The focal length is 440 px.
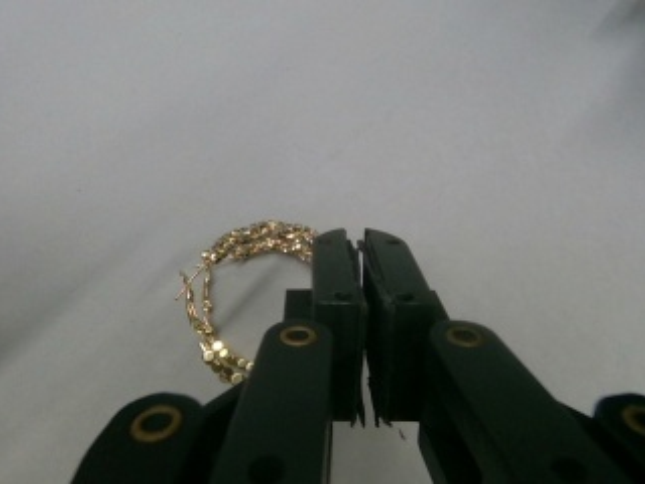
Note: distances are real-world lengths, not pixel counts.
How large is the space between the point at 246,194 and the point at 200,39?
0.081m

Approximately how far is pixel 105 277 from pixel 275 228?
56 millimetres

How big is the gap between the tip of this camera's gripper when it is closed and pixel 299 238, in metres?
0.036

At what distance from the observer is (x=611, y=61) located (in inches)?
7.60

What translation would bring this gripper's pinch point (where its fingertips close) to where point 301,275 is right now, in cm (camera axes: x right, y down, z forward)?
(-1.3, 0.3, 2.7)

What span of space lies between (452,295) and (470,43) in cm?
11.8

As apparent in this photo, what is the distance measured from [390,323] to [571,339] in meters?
0.090

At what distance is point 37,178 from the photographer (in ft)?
0.494

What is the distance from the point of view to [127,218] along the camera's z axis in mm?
146

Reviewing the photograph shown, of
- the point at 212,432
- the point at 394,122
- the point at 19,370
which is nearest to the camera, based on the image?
the point at 212,432

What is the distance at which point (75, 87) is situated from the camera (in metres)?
0.169

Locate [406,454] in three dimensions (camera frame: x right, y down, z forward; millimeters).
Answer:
(23, 59, 121)

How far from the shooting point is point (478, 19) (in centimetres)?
20.0

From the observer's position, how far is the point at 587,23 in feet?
0.666

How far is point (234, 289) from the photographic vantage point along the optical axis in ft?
0.452

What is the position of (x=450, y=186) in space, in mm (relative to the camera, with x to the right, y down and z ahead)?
(46, -20, 160)

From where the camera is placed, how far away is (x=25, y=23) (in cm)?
18.3

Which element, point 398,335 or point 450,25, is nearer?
point 398,335

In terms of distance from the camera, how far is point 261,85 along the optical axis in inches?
6.89

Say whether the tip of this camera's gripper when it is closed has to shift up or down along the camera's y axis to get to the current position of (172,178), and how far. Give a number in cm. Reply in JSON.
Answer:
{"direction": "up", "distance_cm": 3.0}

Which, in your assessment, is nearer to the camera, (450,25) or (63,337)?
(63,337)

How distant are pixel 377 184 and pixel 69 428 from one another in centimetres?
12.2

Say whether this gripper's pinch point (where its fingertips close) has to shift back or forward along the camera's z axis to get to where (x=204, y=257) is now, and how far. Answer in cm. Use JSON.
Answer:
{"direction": "forward", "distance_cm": 2.8}

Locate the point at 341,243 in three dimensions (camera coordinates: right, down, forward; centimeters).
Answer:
(0.5, 0.0, 10.7)

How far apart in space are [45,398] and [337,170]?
11.6 centimetres

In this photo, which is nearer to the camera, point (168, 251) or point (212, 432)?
point (212, 432)

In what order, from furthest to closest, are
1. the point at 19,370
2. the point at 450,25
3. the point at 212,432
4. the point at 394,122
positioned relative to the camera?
the point at 450,25
the point at 394,122
the point at 19,370
the point at 212,432
